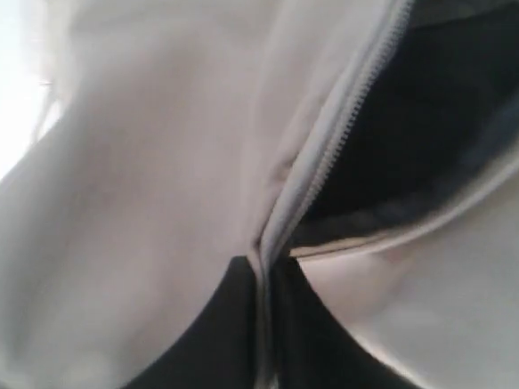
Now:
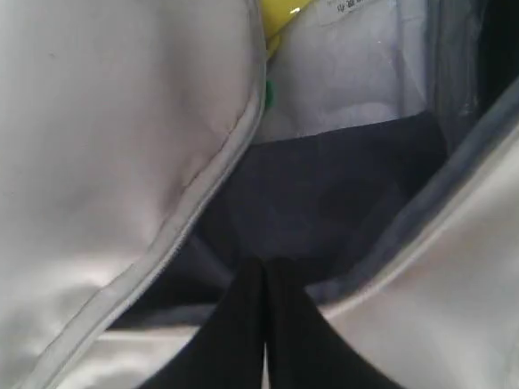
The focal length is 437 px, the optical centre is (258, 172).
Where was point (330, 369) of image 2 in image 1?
on the gripper
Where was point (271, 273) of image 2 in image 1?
on the gripper
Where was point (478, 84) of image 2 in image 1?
out of view
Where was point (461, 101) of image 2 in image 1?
out of view
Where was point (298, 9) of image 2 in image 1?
out of view
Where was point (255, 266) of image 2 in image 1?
on the gripper
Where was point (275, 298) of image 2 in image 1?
on the gripper
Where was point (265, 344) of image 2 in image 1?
on the gripper
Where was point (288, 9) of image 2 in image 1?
out of view
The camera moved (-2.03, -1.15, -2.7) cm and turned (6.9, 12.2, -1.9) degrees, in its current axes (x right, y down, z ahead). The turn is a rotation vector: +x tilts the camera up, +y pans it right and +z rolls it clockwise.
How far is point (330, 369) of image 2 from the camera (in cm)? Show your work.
In image 1: it moves with the camera, so can't triangulate
Depth ≈ 6.8 cm
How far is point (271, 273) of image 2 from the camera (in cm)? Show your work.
In image 1: it moves with the camera, so can't triangulate
Depth ≈ 10.4 cm
